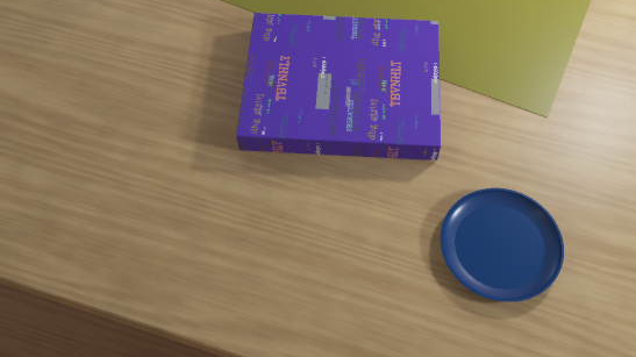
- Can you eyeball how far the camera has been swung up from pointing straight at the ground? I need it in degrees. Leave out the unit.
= 28
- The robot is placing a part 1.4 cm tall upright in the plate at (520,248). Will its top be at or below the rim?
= no
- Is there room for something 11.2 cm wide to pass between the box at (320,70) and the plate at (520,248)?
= no
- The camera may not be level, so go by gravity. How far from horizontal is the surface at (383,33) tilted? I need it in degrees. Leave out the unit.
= 0
